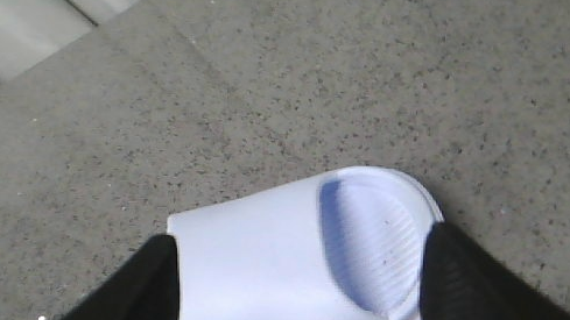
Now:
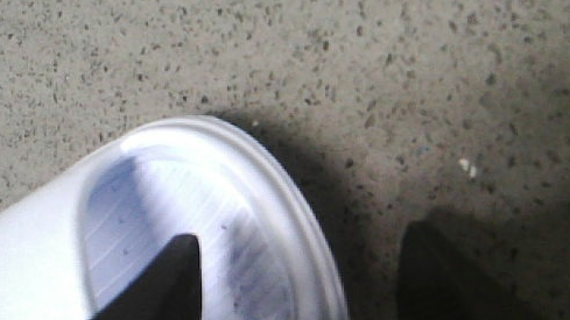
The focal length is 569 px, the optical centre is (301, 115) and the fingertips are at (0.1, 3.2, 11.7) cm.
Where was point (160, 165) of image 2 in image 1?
[354, 189]
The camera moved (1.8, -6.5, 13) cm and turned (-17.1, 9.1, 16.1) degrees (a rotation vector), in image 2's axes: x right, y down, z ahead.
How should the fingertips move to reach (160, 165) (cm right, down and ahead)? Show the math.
Same point in image 1: (354, 189)
Lens distortion: small
Corrected for the turn = (354, 189) rotated by (17.1, -9.1, -16.1) degrees = (258, 15)
Shift in y = 15 - 165 = -150 px
Pixels from centre = 15 - 115 = -100 px
Depth = (focal length · move down - pixels from centre · move ahead) / shift = (569 · (-6.5) - (-100) · 13) / (-150) = (-3698.5 - (-1300)) / (-150) = -2398.5 / (-150) = 16.0 cm
Right of the camera = (x - centre x) · depth / focal length = (160 - 301) · 16.0 / 569 = -4.0 cm
Down from the camera = (y - centre y) · depth / focal length = (165 - 115) · 16.0 / 569 = 1.4 cm
From the fingertips = (right, down, depth) - fingertips = (-4.0, 1.4, 16.0) - (0.1, 3.2, 11.7) = (-4.1, -1.8, 4.3) cm
Between the fingers? no
